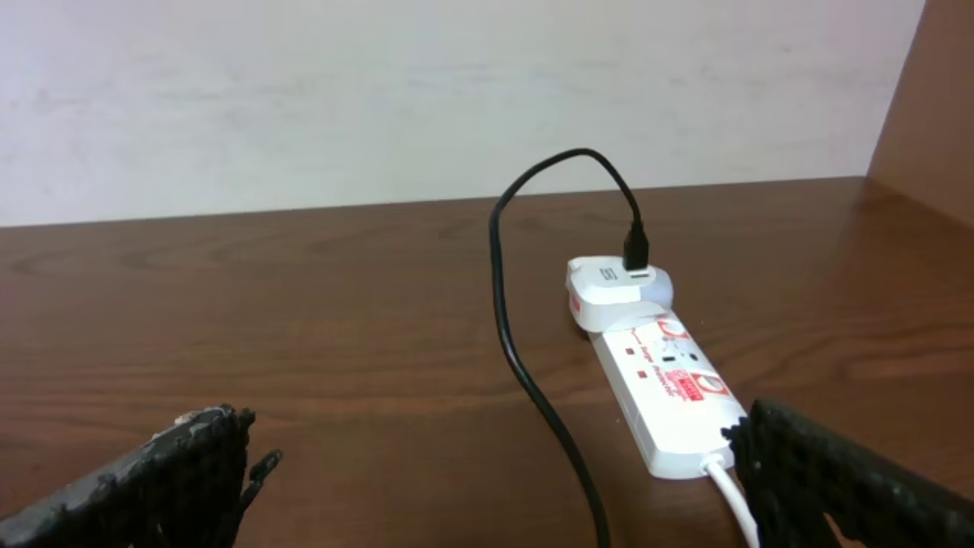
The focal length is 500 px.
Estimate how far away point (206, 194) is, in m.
0.595
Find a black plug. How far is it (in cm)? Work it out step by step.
Position in the image: (636, 242)
Opposite edges: (636, 221), (636, 270)
Size in pixels = 270 - 221 = 49 px
Physical size ≈ 3.5 cm
Distance from the camera = focal length · physical size / size in pixels = 500 · 3.5 / 49 = 35.7 cm
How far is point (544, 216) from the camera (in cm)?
57.3
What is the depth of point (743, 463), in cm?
8.7
